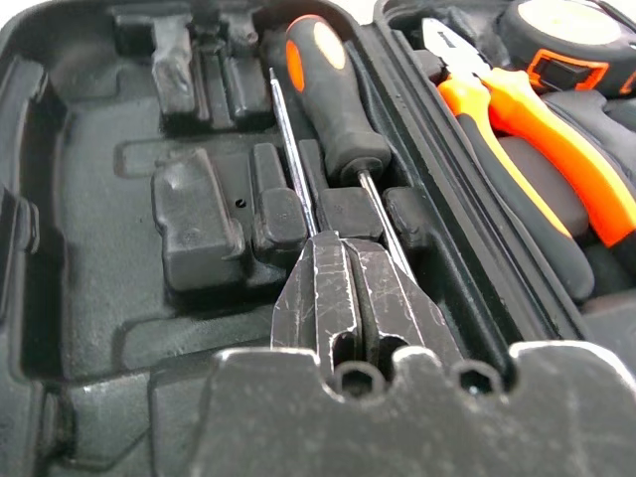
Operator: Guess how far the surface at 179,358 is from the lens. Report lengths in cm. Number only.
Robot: 10.2
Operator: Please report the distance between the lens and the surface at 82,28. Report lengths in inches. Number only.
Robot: 6.4
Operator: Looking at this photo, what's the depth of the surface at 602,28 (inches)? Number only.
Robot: 7.2
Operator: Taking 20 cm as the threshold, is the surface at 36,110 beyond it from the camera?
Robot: no
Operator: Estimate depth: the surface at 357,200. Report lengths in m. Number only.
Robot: 0.124
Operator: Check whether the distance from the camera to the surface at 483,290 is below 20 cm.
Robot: yes
